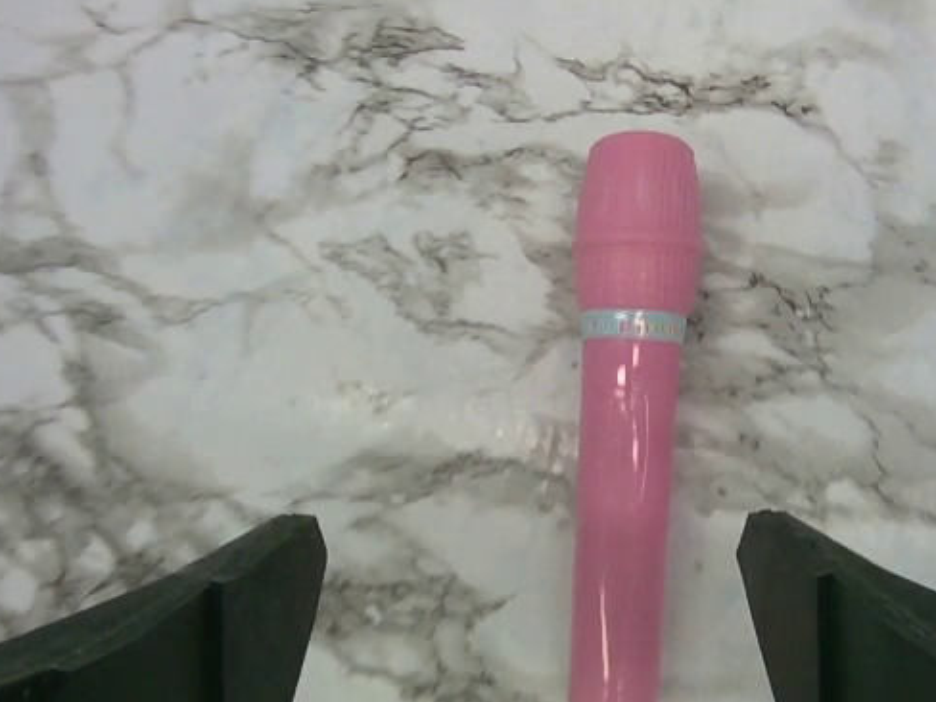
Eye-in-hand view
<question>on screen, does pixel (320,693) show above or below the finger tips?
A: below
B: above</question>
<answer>A</answer>
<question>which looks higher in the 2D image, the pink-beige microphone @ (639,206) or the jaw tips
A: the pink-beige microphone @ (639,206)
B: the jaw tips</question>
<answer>A</answer>
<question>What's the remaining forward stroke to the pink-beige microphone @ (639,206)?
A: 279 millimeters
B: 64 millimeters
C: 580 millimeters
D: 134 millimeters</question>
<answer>D</answer>
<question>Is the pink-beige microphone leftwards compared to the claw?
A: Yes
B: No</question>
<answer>B</answer>
